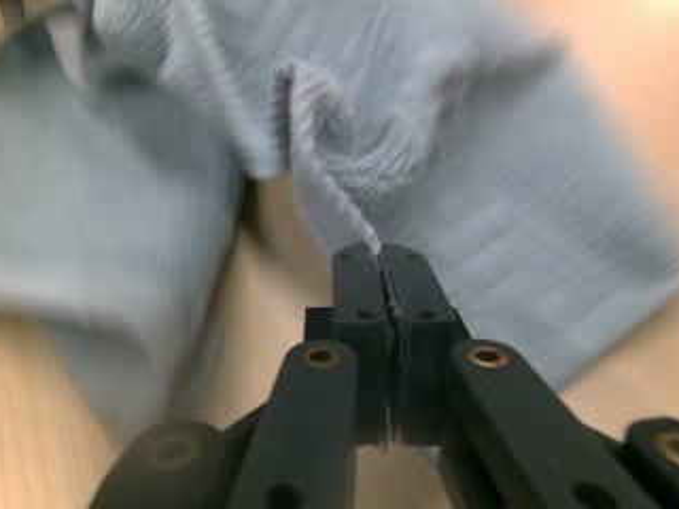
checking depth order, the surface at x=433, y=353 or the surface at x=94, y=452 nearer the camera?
Closer: the surface at x=433, y=353
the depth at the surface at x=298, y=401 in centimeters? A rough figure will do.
The surface at x=298, y=401 sits about 6 centimetres away.
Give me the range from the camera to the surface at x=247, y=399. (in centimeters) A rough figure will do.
I'd estimate 16 centimetres.
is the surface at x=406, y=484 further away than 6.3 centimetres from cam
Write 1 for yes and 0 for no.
1
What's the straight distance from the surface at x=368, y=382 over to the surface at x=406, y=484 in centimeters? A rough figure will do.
Around 8 centimetres.
